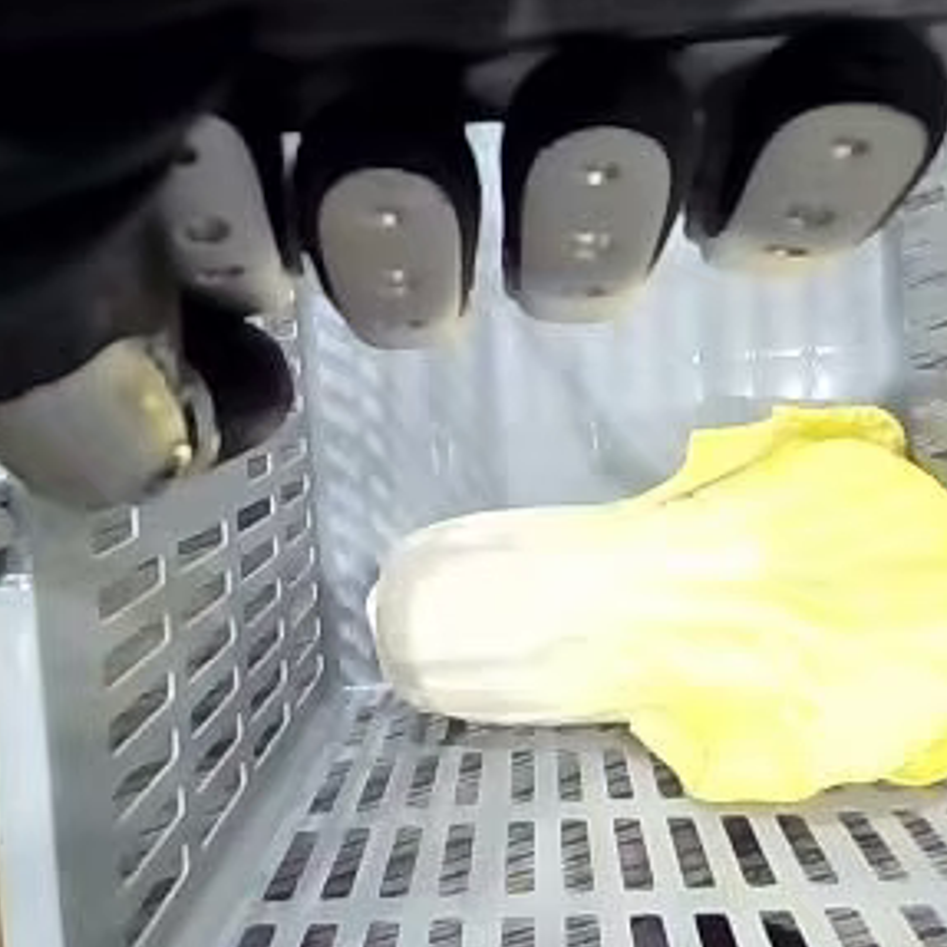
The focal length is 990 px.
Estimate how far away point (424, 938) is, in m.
0.249
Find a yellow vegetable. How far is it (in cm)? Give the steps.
Pixel: (786, 615)
Endpoints: (672, 480), (714, 801)
Apparent size = sqrt((714 - 672)^2 + (801 - 480)^2) = 324 px
Actual size ≈ 9.7 cm
Distance from the camera = focal length * actual size / apparent size = 990 * 9.7 / 324 = 29.6 cm
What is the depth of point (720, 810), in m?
0.281
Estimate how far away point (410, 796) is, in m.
0.309
